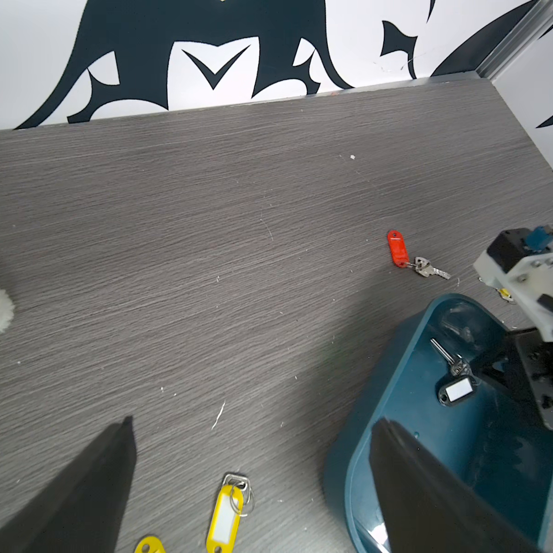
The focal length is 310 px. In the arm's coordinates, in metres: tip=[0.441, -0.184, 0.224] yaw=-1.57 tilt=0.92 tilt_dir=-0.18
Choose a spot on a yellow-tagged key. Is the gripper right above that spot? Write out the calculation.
Yellow-tagged key: at (228, 513)
Spot straight below the gripper: (194, 427)
Error right in the picture ≈ 0.032 m
Error up in the picture ≈ -0.061 m
Picture right, in the arm's axes = (cos(yaw), sin(yaw)) = (cos(-1.57), sin(-1.57)) = (0.001, -1.000)
Picture up, in the arm's axes = (-sin(yaw), cos(yaw)) = (1.000, 0.001)
Move = error right × picture right + error up × picture up = 0.032 × (0.001, -1.000) + (-0.061) × (1.000, 0.001) = (-0.061, -0.032) m
New position = tip + move = (0.441, -0.184) + (-0.061, -0.032) = (0.380, -0.216) m
Distance to move = √((-0.061)² + (-0.032)²) = 0.069 m
Lined up (within 0.02 m)? 0.069 ≥ 0.02, so no
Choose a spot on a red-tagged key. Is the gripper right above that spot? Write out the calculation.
Red-tagged key: at (394, 237)
Spot straight below the gripper: (194, 427)
Error right in the picture ≈ 0.251 m
Error up in the picture ≈ 0.214 m
Picture right, in the arm's axes = (cos(yaw), sin(yaw)) = (cos(-1.57), sin(-1.57)) = (0.001, -1.000)
Picture up, in the arm's axes = (-sin(yaw), cos(yaw)) = (1.000, 0.001)
Move = error right × picture right + error up × picture up = 0.251 × (0.001, -1.000) + 0.214 × (1.000, 0.001) = (0.214, -0.251) m
New position = tip + move = (0.441, -0.184) + (0.214, -0.251) = (0.655, -0.435) m
Distance to move = √(0.214² + (-0.251)²) = 0.330 m
Lined up (within 0.02 m)? 0.330 ≥ 0.02, so no
